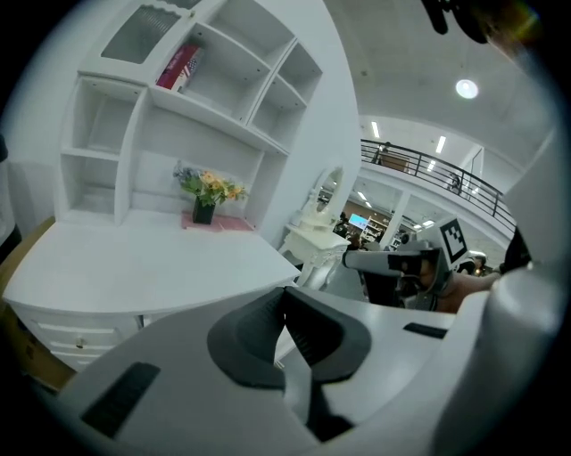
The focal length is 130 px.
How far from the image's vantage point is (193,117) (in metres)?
0.468

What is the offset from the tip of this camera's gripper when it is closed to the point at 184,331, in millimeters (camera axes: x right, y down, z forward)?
(-297, 256, 161)

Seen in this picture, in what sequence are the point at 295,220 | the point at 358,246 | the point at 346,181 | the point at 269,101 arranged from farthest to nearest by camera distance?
the point at 358,246 → the point at 346,181 → the point at 295,220 → the point at 269,101

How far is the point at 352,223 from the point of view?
491.7 centimetres

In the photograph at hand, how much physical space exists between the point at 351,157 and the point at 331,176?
62.7 cm

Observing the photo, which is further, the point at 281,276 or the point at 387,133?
the point at 387,133

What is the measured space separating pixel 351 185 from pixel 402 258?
240.4 centimetres

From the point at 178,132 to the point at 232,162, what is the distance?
0.347 metres

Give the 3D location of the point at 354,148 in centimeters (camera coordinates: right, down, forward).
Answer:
(104.9, -115.0, 172.8)

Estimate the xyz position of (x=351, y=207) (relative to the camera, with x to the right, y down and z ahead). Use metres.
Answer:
(2.851, -0.712, 5.335)

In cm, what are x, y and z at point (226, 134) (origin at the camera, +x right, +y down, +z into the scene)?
(-33.2, -51.8, 64.6)

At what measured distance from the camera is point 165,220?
1.714ft

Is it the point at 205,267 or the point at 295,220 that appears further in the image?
the point at 295,220

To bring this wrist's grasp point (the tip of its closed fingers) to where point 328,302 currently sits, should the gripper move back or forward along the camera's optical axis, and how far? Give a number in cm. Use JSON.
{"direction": "back", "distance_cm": 3.0}

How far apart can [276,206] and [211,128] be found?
2.468ft

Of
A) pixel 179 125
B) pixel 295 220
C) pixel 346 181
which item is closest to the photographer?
pixel 179 125

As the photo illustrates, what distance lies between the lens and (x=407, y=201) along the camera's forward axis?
2929mm

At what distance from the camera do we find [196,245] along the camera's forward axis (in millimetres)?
478

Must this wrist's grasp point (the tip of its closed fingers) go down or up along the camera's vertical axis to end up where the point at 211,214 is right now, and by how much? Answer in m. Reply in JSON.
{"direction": "up", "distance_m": 0.107}

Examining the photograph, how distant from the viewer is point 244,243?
65.5 cm

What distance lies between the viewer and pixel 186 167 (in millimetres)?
553

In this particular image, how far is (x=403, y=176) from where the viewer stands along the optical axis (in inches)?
117.27

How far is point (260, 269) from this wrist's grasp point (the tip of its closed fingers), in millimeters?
443

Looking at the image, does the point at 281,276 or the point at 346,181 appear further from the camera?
the point at 346,181

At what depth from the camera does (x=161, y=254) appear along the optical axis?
0.345m

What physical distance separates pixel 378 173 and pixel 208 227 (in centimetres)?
470.9

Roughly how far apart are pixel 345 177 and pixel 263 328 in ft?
7.213
